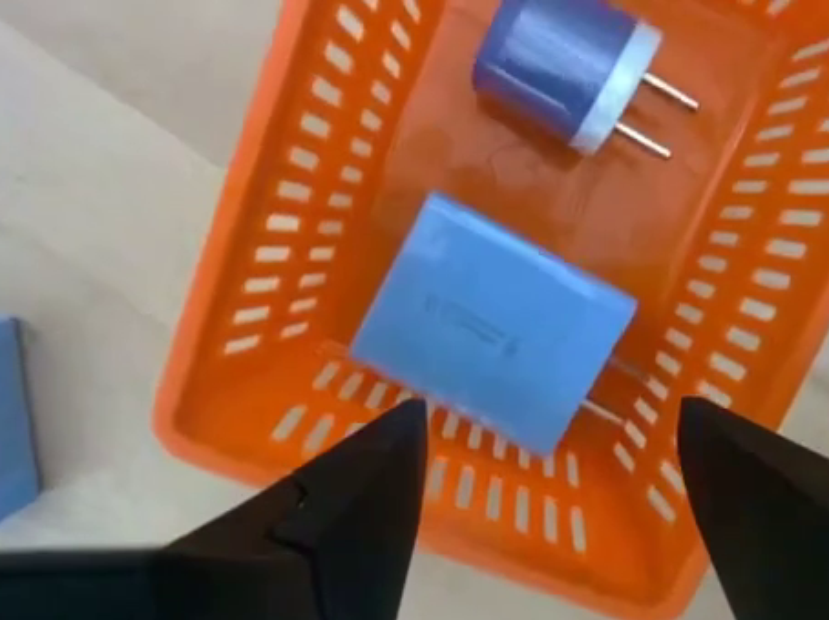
**To back away from the blue plug, should the gripper move toward the left or right side of the image?**
Left.

**Which thirds line could the blue plug reach without crossing the centre of the frame: right or left?**
Right.

